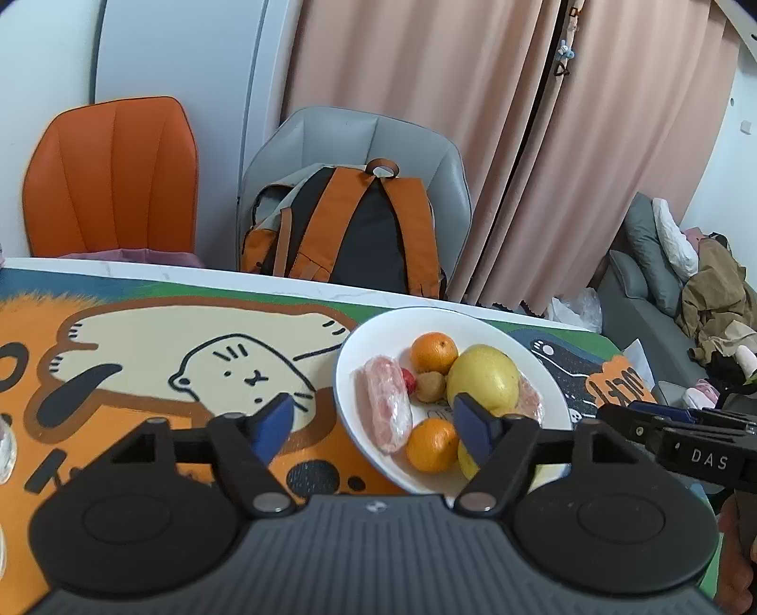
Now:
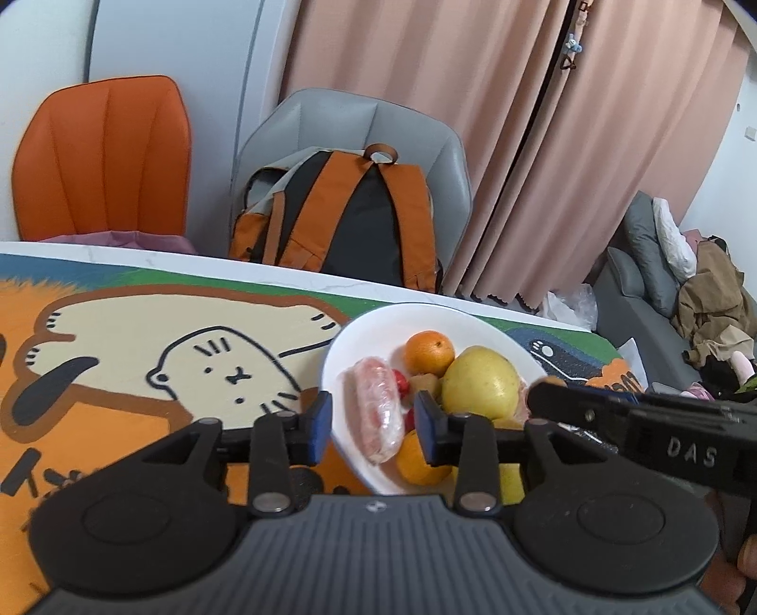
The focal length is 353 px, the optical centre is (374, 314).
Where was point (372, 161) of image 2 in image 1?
[374, 175]
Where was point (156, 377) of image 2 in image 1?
[178, 381]
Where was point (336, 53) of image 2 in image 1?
[334, 69]
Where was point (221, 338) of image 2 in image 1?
[238, 345]
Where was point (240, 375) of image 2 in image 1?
[258, 377]
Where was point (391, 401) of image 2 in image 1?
[399, 394]
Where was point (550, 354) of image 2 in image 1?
[551, 352]
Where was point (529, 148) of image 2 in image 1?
[527, 156]
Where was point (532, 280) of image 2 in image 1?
[537, 287]
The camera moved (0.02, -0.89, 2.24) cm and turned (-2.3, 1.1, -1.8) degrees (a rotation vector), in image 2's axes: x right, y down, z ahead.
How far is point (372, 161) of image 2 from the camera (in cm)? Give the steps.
In image 1: (374, 175)
Lens distortion: too large to triangulate
Depth by eye ≈ 63.4 cm
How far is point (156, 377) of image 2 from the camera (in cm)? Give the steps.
In image 1: (178, 381)
Lens distortion: too large to triangulate
Depth by eye ≈ 23.5 cm
